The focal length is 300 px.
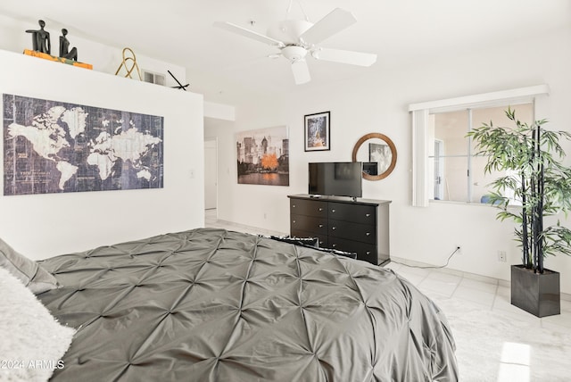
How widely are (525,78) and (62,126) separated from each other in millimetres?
4752

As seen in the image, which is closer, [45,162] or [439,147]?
[45,162]

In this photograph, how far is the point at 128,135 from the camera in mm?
3361

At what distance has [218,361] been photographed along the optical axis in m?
0.86

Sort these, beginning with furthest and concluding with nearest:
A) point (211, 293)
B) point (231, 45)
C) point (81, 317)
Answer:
1. point (231, 45)
2. point (211, 293)
3. point (81, 317)

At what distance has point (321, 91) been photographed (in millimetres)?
4828

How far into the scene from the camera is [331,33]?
2088 mm

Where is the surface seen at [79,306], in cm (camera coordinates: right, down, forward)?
(-81, 45, 117)

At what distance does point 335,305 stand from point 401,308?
0.39 metres

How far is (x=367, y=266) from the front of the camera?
1.71 m

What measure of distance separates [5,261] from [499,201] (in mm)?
4157

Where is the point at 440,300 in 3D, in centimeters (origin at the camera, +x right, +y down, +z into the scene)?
(155, 109, 296)

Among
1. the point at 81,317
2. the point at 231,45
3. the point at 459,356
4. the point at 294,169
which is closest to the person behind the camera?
the point at 81,317

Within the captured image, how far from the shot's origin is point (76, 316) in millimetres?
1093

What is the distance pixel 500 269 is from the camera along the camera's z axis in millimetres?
3369

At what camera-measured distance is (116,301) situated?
120 centimetres

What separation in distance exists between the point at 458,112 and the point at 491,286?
2.09 meters

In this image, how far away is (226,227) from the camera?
6508mm

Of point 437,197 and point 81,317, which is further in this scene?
point 437,197

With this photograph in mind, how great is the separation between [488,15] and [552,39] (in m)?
0.95

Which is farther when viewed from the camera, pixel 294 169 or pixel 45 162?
pixel 294 169

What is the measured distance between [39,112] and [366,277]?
3173 millimetres

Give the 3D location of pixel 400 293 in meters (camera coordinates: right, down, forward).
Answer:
(0.56, 0.50, 1.46)
